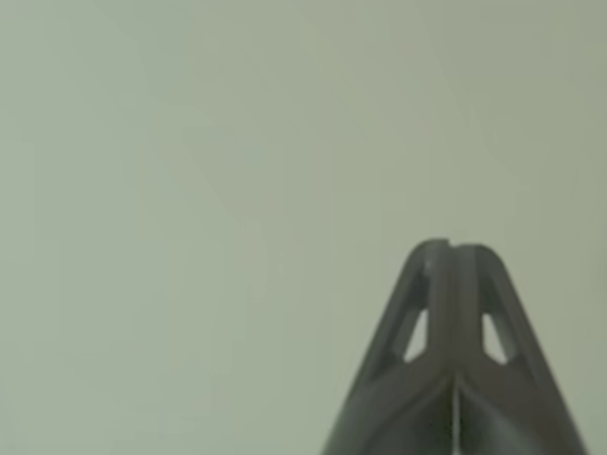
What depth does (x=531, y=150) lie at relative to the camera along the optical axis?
2.808 feet

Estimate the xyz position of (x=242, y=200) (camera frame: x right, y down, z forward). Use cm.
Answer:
(-6.8, -3.1, 91.5)

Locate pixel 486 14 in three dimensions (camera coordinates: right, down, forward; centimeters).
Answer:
(19.7, -22.8, 78.8)

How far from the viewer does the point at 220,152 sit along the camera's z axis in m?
0.890

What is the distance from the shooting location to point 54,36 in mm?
841

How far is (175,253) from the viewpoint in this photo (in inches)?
37.66

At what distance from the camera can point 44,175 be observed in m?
0.920

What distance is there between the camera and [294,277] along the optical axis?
0.960 metres

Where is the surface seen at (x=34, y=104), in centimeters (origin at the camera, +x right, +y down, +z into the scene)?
(-28.7, -13.4, 87.9)

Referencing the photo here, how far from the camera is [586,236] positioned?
902 millimetres

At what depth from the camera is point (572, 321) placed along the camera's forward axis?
963mm

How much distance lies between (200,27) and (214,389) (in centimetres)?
48.5

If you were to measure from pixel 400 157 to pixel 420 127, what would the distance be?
0.140ft

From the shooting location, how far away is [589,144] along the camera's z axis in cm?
84.6

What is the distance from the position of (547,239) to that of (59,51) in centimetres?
59.5

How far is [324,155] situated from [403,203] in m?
0.111
